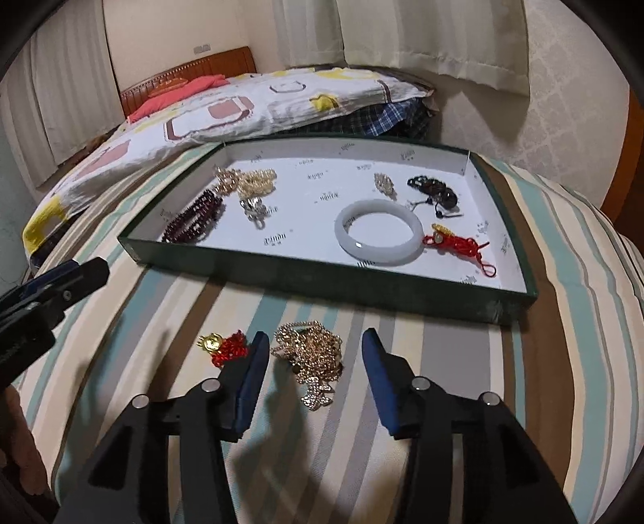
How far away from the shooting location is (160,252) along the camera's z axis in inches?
6.57

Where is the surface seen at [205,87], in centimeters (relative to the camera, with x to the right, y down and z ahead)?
(-92.5, -144.6, 149.0)

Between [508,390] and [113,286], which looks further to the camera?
[113,286]

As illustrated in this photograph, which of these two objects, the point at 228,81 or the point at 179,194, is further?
the point at 228,81

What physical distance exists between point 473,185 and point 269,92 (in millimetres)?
708

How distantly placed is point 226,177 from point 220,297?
0.543 ft

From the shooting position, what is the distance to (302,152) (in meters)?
0.30

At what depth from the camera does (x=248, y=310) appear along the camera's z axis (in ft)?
0.51

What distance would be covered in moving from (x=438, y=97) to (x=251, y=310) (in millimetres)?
1004

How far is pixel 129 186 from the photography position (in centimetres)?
37.0

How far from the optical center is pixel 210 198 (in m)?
0.23

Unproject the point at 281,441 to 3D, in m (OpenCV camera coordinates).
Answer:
(-0.020, 0.089, 0.098)

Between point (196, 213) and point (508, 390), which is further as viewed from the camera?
point (196, 213)

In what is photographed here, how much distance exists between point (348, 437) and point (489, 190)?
231mm

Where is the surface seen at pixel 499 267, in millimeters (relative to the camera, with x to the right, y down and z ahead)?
(138, 2, 156)

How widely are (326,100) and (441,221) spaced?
2.035 ft

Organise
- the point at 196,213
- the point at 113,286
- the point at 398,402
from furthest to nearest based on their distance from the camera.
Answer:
the point at 196,213 > the point at 113,286 > the point at 398,402

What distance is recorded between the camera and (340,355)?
0.13 m

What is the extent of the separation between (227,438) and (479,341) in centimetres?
14.3

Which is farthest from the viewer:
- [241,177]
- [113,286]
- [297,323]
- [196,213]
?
[241,177]

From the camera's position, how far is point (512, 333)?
12.3cm

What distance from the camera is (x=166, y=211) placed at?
0.23m

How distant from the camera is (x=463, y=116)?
67.7 centimetres
